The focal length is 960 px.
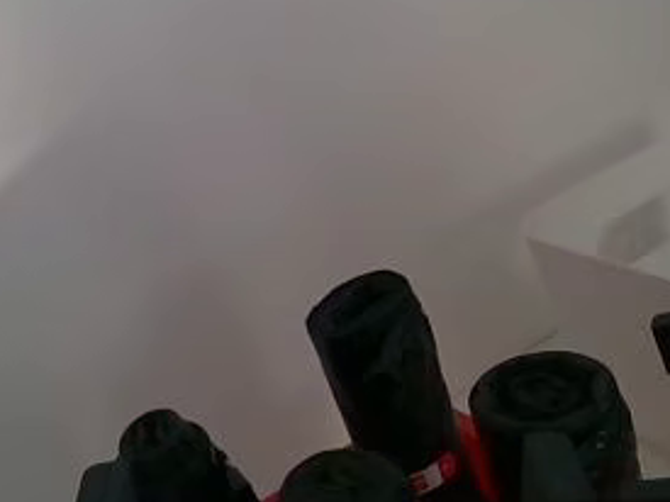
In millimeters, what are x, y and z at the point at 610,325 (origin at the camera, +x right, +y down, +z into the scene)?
(133, 35, 479)

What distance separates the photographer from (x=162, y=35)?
47.5cm

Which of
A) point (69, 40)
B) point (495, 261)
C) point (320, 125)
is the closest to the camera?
point (69, 40)

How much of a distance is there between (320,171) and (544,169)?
0.162 metres

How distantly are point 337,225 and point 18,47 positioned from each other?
201 millimetres

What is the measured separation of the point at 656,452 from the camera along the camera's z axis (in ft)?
1.648

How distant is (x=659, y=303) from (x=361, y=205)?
7.10 inches

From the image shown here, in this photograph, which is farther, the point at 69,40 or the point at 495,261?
the point at 495,261

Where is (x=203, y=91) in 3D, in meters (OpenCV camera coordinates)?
(-0.069, -0.083, 0.492)

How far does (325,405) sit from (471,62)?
22.0cm

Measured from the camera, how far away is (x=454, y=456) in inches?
15.71

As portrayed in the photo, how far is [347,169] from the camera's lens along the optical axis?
0.544 metres

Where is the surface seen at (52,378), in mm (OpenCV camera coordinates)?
(-141, 63, 480)

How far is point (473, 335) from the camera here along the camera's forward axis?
0.612 m

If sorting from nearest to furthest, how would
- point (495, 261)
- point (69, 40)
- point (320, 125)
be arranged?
1. point (69, 40)
2. point (320, 125)
3. point (495, 261)

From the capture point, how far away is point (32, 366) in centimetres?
47.4

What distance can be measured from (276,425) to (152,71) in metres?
0.211

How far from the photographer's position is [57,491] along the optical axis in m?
0.492

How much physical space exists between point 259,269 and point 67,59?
0.154 m

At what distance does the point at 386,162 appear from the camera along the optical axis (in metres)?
0.556

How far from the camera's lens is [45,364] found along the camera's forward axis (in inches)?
18.77

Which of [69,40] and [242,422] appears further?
[242,422]
